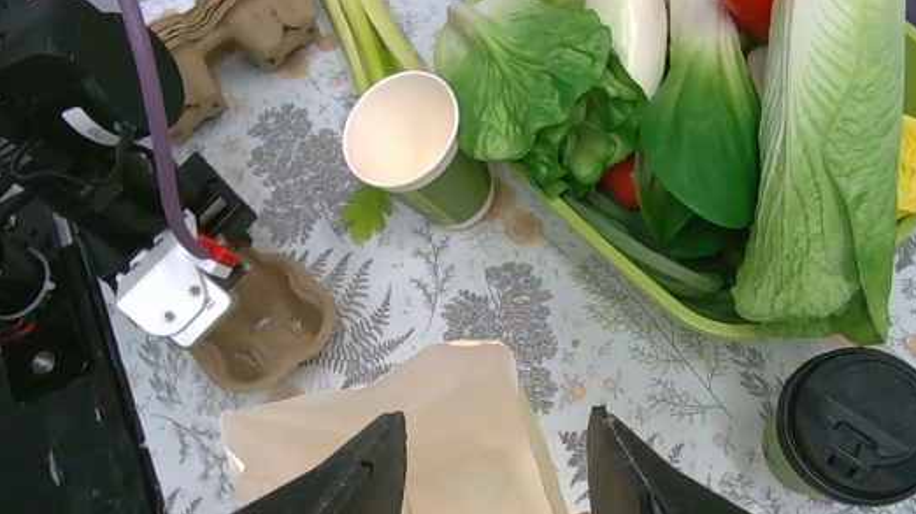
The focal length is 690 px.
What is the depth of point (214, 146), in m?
0.626
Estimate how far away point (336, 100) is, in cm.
62.4
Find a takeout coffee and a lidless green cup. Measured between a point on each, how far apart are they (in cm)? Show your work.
Takeout coffee: at (851, 428), depth ≈ 37.8 cm
Lidless green cup: at (409, 141), depth ≈ 48.2 cm
Difference in the image plane ≈ 31.9 cm
Depth difference = 48.2 - 37.8 = 10.4 cm
Total distance = sqrt(difference in the image plane^2 + depth difference^2) = sqrt(31.9^2 + 10.4^2) = 33.6 cm
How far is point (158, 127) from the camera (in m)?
0.335
